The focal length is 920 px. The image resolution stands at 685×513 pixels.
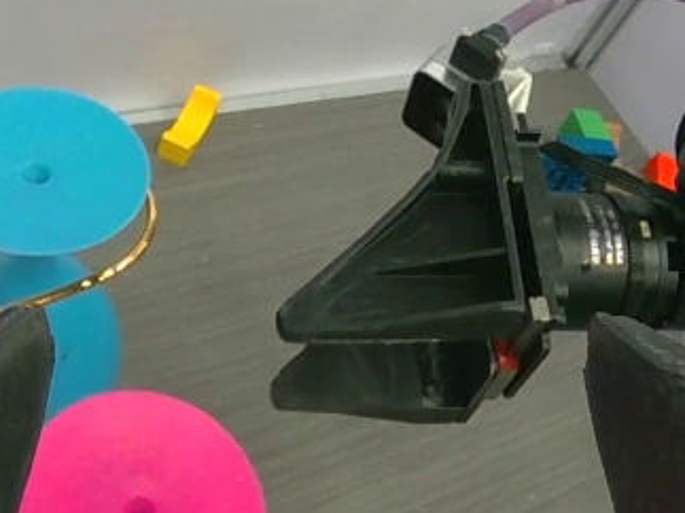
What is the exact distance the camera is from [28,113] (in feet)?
1.045

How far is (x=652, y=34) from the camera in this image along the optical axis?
40.06 inches

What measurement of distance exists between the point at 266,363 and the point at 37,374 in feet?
1.833

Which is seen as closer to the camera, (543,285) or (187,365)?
(543,285)

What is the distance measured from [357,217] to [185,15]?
0.227 meters

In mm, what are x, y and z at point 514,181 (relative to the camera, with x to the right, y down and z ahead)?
(57, -25, 304)

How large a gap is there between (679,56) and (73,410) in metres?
0.888

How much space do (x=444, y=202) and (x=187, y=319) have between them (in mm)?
411

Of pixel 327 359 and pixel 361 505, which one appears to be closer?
pixel 327 359

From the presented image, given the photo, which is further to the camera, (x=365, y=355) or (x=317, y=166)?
(x=317, y=166)

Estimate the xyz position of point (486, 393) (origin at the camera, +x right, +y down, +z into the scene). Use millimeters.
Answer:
(56, 53, 361)

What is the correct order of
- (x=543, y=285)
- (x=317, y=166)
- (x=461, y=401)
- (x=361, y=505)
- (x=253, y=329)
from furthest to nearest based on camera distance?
(x=317, y=166) > (x=253, y=329) > (x=361, y=505) > (x=461, y=401) > (x=543, y=285)

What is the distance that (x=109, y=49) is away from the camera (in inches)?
28.86

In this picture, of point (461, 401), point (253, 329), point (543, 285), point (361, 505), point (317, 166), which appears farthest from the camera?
point (317, 166)

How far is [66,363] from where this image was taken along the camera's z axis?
14.51 inches

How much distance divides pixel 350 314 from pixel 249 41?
0.547 meters

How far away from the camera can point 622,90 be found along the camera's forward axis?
106.6 centimetres

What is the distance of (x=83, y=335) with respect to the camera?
14.69 inches

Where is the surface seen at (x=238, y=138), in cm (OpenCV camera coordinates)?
(-9.3, -10.6, 81.8)

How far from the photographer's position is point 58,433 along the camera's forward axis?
26.9cm

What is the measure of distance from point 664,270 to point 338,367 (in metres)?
0.131

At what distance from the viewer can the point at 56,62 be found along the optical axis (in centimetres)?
71.8

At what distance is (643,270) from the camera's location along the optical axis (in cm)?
31.1
